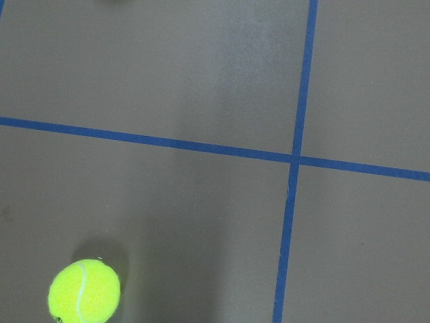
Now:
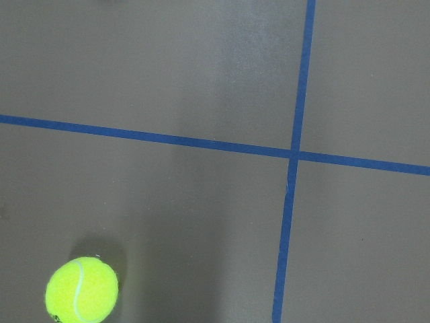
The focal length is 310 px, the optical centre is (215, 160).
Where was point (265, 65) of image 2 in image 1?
[266, 71]
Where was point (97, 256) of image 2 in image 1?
[100, 259]
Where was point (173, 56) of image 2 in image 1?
[176, 61]
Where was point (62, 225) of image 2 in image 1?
[65, 228]
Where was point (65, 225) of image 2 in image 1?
[68, 228]
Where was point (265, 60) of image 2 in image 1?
[267, 66]
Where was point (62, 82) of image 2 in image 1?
[66, 86]
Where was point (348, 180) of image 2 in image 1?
[348, 185]
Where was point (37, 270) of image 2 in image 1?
[40, 272]
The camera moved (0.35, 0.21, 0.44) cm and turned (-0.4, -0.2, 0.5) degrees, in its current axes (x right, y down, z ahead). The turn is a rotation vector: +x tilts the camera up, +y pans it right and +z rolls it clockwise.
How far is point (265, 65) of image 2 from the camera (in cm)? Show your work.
In image 1: (266, 71)
Lens distortion: small
Corrected for the turn = (266, 71) rotated by (0.4, 0.2, -0.5) degrees = (266, 68)
Parallax in y = 68 - 65 = 3 px, too small to triangulate
Estimated depth ≈ 36.9 cm
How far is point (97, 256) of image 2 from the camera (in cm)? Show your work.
In image 1: (100, 259)
Lens distortion: small
Corrected for the turn = (100, 259) rotated by (0.4, 0.2, -0.5) degrees = (102, 257)
Parallax in x = 102 - 97 = 5 px, too small to triangulate
Estimated depth ≈ 35.7 cm
